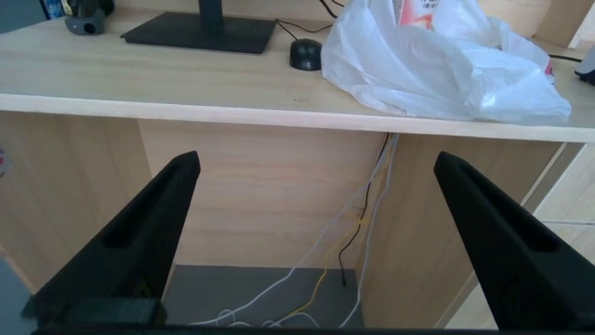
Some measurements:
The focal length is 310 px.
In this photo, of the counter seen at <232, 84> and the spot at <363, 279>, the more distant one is the spot at <363, 279>.
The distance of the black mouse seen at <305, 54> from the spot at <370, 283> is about 87.8 cm.
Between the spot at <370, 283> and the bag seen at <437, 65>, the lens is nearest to the bag seen at <437, 65>.
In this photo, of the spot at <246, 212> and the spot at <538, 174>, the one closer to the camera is the spot at <538, 174>.
